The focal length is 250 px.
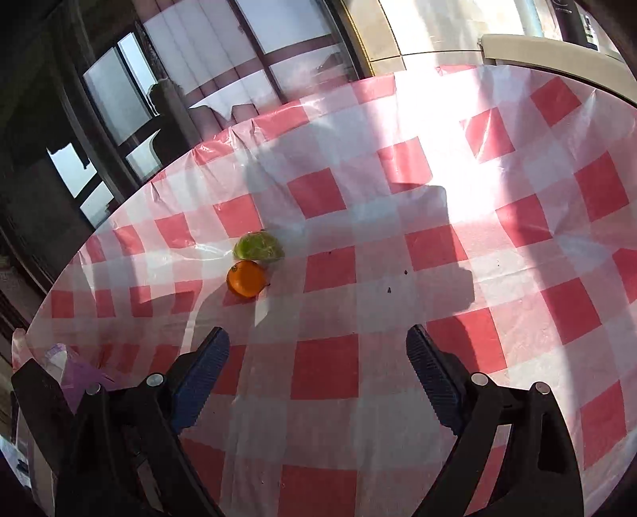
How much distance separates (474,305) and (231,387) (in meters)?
0.228

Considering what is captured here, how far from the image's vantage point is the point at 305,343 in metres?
0.210

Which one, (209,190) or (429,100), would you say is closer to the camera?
(429,100)

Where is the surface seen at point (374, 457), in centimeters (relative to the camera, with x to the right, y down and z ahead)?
(3.7, 12.8, 12.3)

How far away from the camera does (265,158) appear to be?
257 millimetres

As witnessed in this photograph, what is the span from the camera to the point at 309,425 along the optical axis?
155 mm

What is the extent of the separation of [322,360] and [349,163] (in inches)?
8.02

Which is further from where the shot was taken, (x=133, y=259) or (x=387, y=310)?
(x=133, y=259)

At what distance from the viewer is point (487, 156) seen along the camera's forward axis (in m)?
0.207

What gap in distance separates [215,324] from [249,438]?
0.145 m

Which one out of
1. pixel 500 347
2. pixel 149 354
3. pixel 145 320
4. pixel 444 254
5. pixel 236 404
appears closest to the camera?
pixel 500 347

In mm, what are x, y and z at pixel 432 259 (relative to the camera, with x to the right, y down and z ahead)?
(109, -6, 220)

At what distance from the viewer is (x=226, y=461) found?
0.479 feet

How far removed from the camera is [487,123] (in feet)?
0.625

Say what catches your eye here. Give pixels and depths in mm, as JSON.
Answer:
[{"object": "orange fruit", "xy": [247, 278], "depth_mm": 259}, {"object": "green fruit", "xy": [259, 247], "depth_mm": 267}]

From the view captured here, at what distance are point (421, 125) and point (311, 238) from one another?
18.9 cm

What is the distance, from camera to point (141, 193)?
0.271 meters

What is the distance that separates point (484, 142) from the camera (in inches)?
7.97
